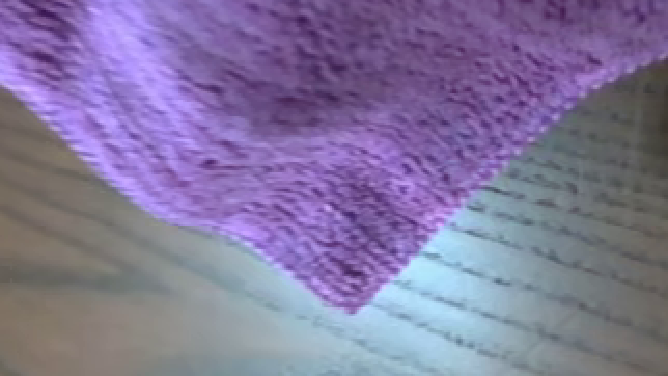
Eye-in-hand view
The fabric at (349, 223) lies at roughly 0.137 m from the camera.
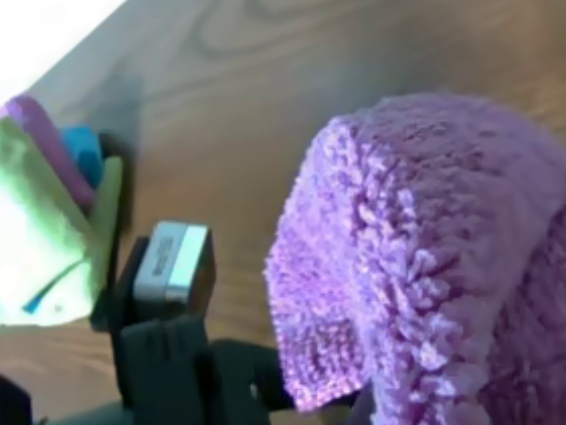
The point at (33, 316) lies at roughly 0.605 m from the camera.
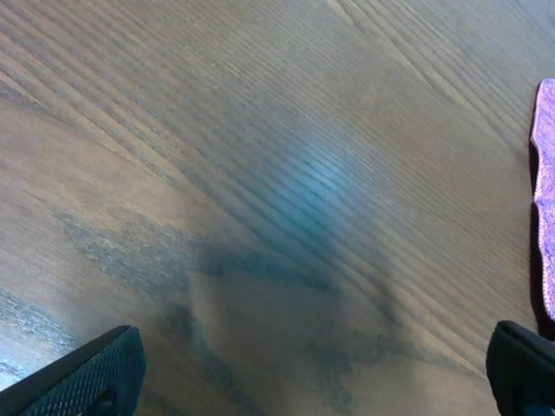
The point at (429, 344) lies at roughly 0.200 m from the camera.
